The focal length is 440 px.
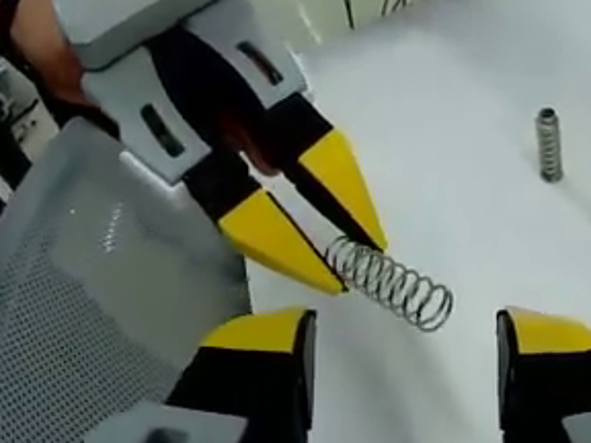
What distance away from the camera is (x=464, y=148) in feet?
1.067

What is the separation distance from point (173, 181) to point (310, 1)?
3315 millimetres

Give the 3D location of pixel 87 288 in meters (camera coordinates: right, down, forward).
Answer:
(-0.147, 0.052, 0.279)

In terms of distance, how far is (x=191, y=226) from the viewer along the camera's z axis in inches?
14.42

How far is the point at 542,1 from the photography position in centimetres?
42.0

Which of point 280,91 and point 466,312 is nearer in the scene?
point 280,91

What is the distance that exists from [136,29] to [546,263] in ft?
0.824

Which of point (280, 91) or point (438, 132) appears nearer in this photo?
point (280, 91)

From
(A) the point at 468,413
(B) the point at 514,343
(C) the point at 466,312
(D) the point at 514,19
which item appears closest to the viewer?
(B) the point at 514,343

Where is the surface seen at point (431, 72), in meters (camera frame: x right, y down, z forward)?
(0.140, -0.153, 0.415)

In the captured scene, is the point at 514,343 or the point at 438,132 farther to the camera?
the point at 438,132

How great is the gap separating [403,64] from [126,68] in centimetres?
36.5

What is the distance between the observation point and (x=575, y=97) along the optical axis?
0.986ft

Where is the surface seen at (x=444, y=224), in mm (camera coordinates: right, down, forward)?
(102, 4, 289)

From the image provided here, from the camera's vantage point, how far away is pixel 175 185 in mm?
156

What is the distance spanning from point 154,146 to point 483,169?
0.244m

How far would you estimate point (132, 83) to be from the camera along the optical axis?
16.2 cm

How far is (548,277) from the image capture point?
22.6cm

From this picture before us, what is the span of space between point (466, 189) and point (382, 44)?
28.7 cm

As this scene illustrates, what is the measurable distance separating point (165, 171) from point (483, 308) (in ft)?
0.621

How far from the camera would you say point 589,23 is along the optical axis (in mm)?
351

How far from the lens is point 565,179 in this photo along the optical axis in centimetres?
26.0

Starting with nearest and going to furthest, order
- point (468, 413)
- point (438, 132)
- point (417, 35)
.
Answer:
point (468, 413) < point (438, 132) < point (417, 35)
